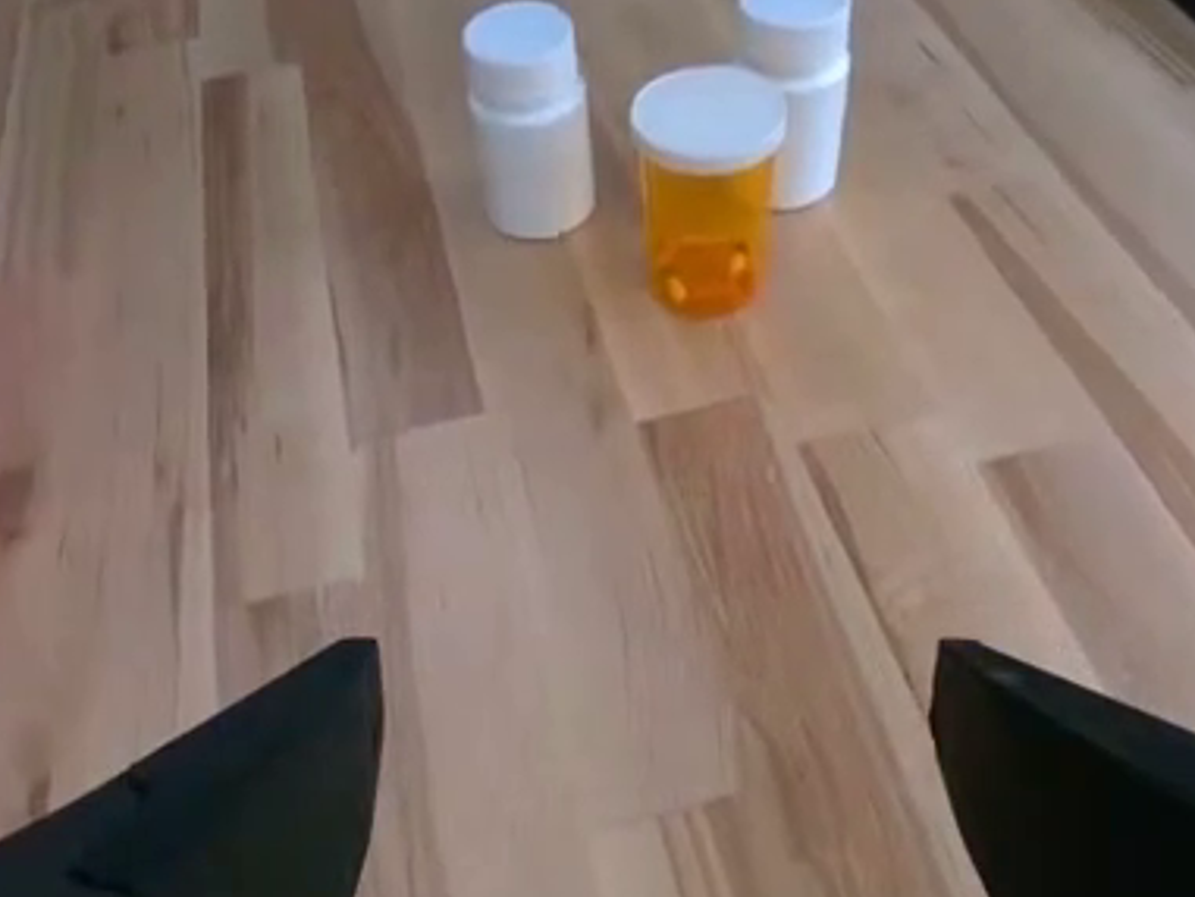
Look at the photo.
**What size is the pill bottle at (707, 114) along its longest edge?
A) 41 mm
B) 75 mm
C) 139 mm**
B) 75 mm

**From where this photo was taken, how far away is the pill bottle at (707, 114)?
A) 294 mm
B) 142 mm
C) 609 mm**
A) 294 mm

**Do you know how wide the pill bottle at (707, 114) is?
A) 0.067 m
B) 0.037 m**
B) 0.037 m

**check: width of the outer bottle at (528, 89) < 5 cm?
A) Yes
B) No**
A) Yes

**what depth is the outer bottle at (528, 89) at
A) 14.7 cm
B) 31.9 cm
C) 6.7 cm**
B) 31.9 cm

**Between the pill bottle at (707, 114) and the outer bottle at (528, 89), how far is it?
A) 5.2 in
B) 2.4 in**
B) 2.4 in

